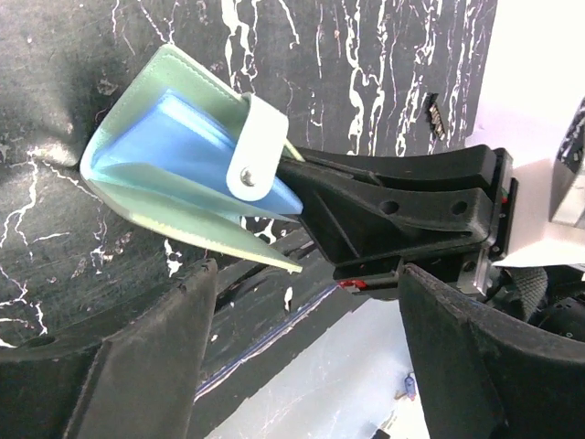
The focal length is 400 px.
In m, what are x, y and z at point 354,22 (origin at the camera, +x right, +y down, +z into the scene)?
(0.053, -0.169, 0.337)

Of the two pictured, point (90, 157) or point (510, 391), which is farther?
point (90, 157)

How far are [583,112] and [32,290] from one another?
0.871 feet

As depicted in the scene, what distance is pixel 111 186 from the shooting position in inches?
7.24

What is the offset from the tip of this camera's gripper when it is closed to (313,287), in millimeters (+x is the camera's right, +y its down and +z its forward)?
(17, 53, 271)

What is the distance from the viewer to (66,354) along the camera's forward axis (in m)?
0.066

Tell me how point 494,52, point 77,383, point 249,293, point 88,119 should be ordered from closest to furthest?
point 77,383, point 88,119, point 249,293, point 494,52

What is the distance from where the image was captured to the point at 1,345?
0.202 meters

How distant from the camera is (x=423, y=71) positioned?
46.4 centimetres

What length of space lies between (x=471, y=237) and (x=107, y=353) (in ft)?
0.488

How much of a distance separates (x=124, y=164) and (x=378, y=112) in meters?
0.300

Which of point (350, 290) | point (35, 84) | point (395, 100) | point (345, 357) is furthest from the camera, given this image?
point (345, 357)

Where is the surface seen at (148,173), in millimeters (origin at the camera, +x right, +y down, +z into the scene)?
(-66, -21, 186)

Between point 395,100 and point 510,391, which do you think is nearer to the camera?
point 510,391

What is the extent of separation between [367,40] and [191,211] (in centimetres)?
25.8

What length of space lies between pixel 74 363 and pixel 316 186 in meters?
0.161

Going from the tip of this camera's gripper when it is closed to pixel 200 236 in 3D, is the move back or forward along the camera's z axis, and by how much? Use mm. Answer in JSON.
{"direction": "forward", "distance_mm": 26}

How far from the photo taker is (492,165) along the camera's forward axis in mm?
184

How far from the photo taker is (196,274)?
13.0 cm

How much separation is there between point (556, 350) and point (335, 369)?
0.492m

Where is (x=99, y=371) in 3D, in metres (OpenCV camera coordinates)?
(-0.034, 0.027, 0.071)

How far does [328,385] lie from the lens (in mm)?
521

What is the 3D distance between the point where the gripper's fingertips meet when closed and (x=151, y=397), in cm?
7.1

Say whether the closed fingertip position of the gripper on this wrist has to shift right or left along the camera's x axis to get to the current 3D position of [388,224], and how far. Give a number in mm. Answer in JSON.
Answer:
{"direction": "right", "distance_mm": 45}

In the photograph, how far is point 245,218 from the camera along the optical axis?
0.308 m

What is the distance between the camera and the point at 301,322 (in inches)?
16.38

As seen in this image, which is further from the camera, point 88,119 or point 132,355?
point 88,119
